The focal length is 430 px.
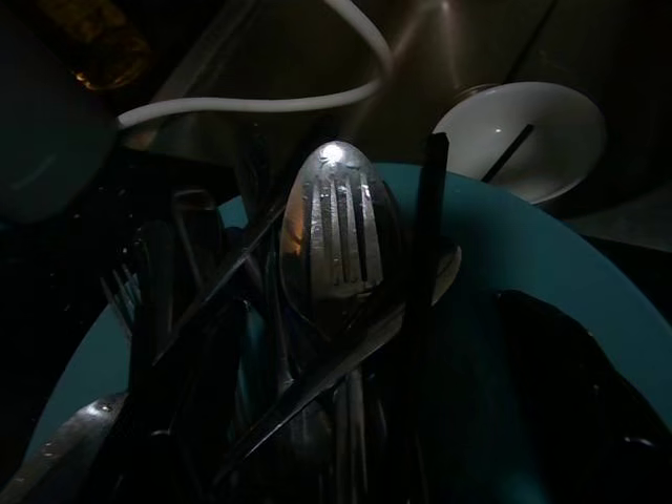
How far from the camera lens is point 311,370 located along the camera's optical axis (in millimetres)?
114

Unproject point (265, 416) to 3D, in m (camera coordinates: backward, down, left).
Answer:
(-0.110, 0.045, 0.019)

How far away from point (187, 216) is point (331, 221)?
63 millimetres

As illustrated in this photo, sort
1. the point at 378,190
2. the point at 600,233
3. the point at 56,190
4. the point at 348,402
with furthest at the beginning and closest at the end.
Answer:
the point at 56,190 > the point at 600,233 > the point at 378,190 > the point at 348,402

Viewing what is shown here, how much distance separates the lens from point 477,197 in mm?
136

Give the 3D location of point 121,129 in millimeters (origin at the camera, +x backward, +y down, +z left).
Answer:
(-340, -88, 172)

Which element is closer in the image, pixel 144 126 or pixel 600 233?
pixel 600 233

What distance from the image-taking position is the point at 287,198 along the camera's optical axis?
144 millimetres

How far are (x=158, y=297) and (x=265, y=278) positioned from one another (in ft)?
0.139

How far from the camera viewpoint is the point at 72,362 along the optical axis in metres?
0.169

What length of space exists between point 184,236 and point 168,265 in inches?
0.48

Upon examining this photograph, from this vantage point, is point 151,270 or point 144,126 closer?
point 151,270

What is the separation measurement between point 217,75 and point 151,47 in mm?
59

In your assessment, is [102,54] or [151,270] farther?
[102,54]

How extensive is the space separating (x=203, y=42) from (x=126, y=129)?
4.38 inches

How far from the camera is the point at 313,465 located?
105 millimetres

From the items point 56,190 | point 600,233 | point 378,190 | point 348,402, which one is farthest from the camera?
point 56,190

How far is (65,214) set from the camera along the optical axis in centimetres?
29.3

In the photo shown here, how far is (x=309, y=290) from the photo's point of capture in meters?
0.131

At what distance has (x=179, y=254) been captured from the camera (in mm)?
157

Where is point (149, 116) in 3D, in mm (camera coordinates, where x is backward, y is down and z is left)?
(-347, -101, 152)

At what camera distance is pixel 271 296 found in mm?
135

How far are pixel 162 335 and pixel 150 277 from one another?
0.025 m
